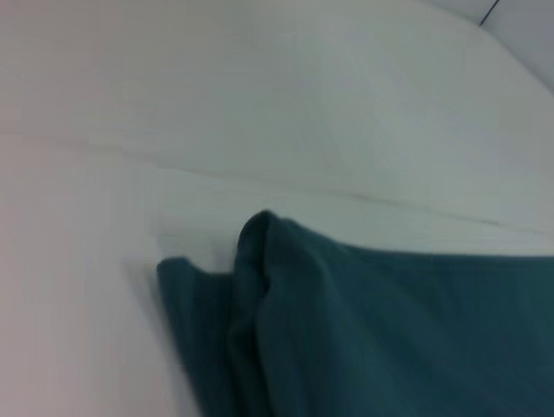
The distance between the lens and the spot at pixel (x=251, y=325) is 27.1 cm.
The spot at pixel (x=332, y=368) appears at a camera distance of 24.7 cm.
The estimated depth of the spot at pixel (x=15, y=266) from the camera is 26.1 cm.
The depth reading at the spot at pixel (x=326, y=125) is 51.4 cm.
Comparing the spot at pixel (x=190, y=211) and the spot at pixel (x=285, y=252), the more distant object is the spot at pixel (x=190, y=211).
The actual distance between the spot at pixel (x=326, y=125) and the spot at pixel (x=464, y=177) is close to 14.7 cm.
